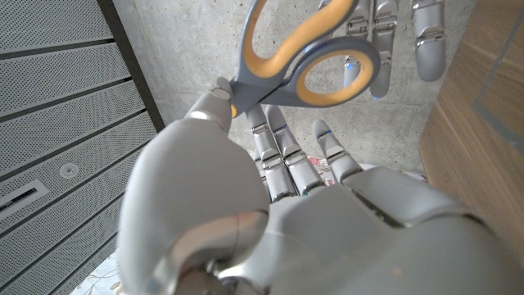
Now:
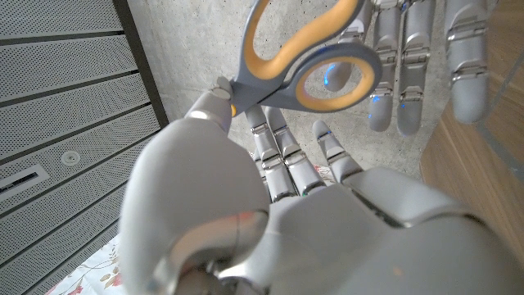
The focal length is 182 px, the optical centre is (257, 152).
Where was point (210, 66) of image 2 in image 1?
[203, 68]
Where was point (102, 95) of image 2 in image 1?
[97, 105]
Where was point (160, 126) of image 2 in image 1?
[157, 131]
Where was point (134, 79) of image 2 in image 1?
[128, 86]
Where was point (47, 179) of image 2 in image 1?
[47, 193]
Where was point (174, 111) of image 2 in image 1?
[170, 115]
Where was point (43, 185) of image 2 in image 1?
[43, 200]
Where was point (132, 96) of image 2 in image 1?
[126, 103]
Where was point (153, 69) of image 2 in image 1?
[146, 75]
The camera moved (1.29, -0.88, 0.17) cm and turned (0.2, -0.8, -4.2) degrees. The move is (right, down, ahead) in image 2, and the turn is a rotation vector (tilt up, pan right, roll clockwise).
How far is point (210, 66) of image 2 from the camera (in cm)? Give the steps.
In image 1: (203, 68)
Lens distortion: small, but non-square pixels can throw off triangulation
Depth by eye ≈ 102.1 cm
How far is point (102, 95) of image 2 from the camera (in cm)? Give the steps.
In image 1: (97, 105)
Lens distortion: small
With the camera's turn undone = (97, 105) rotated by (-0.2, 0.8, 4.2) degrees = (105, 95)
Shift in x = 105 − 102 = 3 px, too small to triangulate
Depth by eye ≈ 107.3 cm
